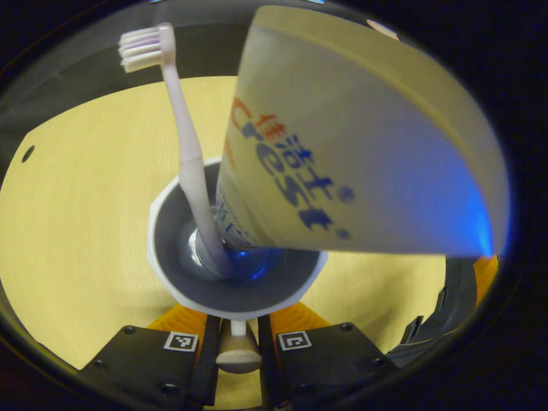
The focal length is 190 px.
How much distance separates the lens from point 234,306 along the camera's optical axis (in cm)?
7.5

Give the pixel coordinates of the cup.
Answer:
[233,274]

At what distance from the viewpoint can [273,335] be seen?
0.069 metres

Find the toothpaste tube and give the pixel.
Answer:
(358, 131)

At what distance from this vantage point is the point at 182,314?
0.076 meters

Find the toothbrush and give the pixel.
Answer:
[187,148]

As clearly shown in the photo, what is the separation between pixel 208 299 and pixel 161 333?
0.033m

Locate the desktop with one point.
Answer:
(90, 217)

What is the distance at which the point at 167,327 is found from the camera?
61mm

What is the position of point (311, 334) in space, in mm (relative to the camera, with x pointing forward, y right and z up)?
(65, 22, -69)

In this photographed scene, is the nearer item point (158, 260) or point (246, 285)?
point (158, 260)

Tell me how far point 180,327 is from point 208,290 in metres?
0.031

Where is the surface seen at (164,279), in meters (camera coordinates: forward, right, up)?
(0.066, -0.048, -0.039)

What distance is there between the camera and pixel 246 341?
0.069 m

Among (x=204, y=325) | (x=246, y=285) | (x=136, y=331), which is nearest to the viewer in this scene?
(x=136, y=331)

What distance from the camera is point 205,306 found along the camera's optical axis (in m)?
0.067

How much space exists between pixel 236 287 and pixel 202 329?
0.042m

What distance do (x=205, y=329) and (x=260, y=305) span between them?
0.033m

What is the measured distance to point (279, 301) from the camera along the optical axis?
0.076 metres

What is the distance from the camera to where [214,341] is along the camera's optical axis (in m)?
0.060
